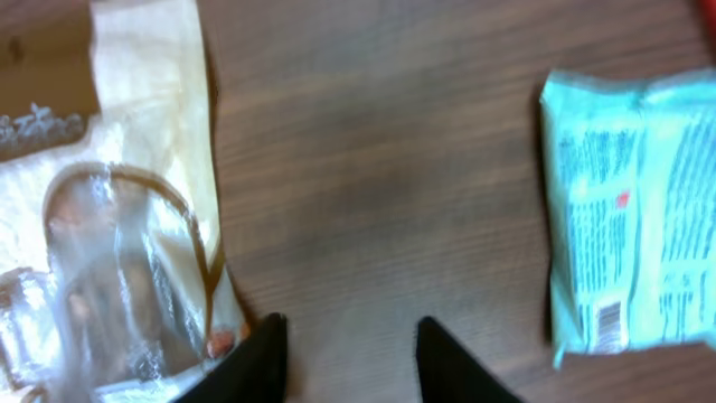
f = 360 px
(1) Could you estimate how far point <446, 30> is from the camera? (Unit: mm)
Solution: The depth of point <446, 30> is 155mm.
(2) Point <608, 334> from point <512, 114>, distance? (Unit: mm)
Solution: The vector from point <608, 334> to point <512, 114> has a length of 108mm.
(3) How far does point <323, 376> lie from the point of view of this shot? (Unit: mm)
Solution: Point <323, 376> sits 188mm from the camera.
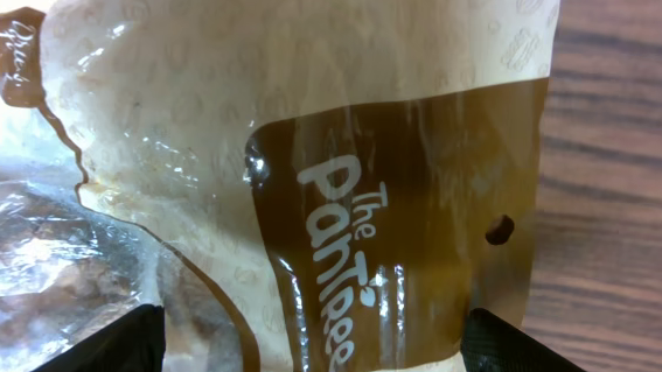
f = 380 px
(4) Could you estimate how far point <531, 39> is from the camera? (Unit: mm)
Solution: The depth of point <531, 39> is 79mm.
(5) Point <280, 198> from point <40, 19>, distance? (Unit: mm)
Solution: The vector from point <280, 198> to point <40, 19> has a length of 65mm.
(6) How far does point <345, 88> lie from the point of view of this shot? (Unit: mm)
Solution: Point <345, 88> sits 81mm from the camera.
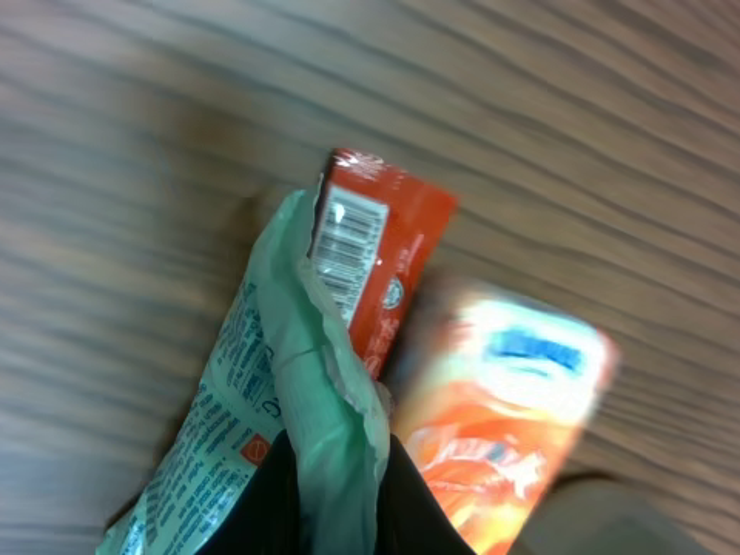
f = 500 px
(7) Could you estimate how far point <437, 213> is from the camera? (Unit: mm)
Solution: The depth of point <437, 213> is 133mm.
(8) Point <729, 306> from point <563, 33>, distance? (Unit: mm)
Solution: The vector from point <729, 306> to point <563, 33> has a length of 117mm.
(9) How far does point <609, 261> lie from the point of view of this shot? (Unit: mm)
Solution: Point <609, 261> sits 160mm from the camera.
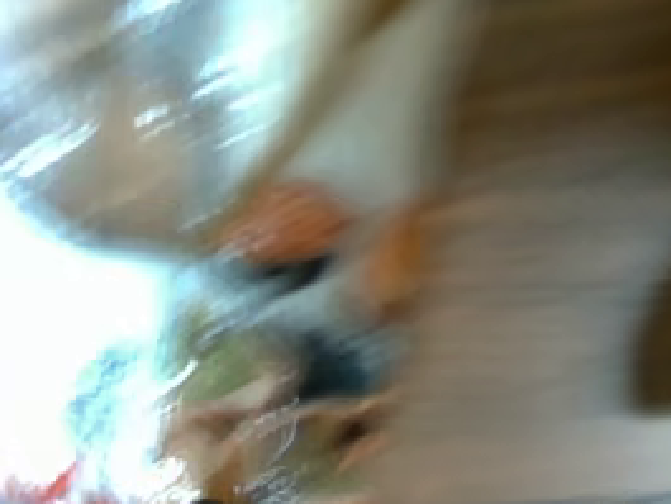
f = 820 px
(10) Could you estimate how far point <533, 246> is from the camera? (Unit: mm)
Solution: The depth of point <533, 246> is 101mm.
(11) Point <495, 414> from point <581, 307>, distance? (Unit: mm)
Solution: The vector from point <495, 414> to point <581, 307> has a length of 23mm.
(12) How far does point <388, 234> lie from the point of view of this shot? (Unit: mm)
Solution: Point <388, 234> sits 109mm from the camera.
